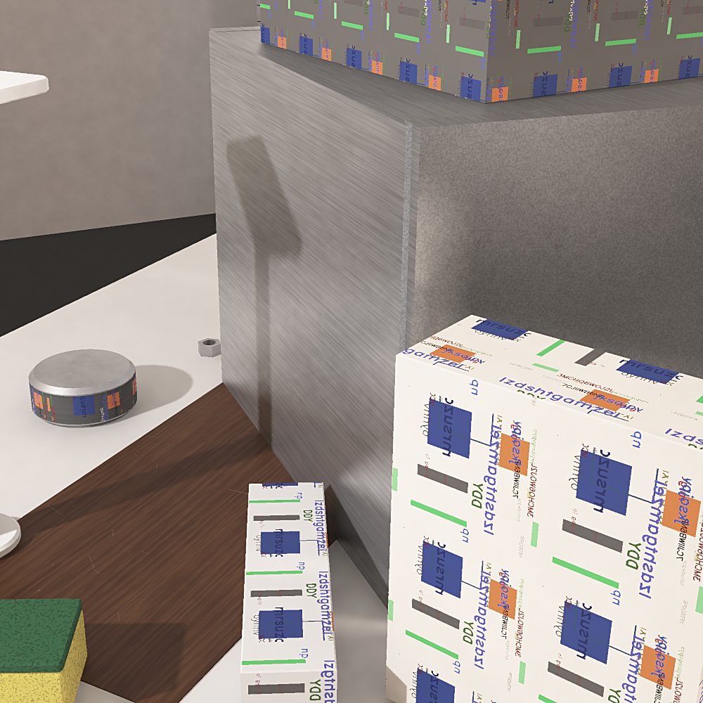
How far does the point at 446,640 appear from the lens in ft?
1.851

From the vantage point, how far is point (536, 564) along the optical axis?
1.682ft

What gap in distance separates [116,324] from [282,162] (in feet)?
1.341

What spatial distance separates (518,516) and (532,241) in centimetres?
16.3

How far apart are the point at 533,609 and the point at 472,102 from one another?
0.273m

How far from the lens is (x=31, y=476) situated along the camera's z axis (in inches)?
32.31

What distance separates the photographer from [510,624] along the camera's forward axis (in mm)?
534

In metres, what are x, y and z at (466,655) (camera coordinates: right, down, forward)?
(0.057, 0.152, 0.559)

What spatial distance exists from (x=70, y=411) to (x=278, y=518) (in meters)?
0.260

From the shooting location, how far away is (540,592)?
1.694ft

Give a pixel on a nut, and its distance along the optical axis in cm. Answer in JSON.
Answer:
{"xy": [209, 347], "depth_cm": 101.7}

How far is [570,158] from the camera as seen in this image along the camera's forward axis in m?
0.590

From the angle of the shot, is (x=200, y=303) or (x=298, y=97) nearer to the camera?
(x=298, y=97)

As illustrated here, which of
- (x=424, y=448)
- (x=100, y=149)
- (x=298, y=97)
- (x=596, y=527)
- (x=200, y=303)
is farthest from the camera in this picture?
(x=100, y=149)

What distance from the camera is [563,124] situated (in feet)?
1.902

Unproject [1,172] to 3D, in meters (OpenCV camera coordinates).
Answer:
(-1.163, -0.595, 3.718)

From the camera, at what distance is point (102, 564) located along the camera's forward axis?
717 mm

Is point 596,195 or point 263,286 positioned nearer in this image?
point 596,195
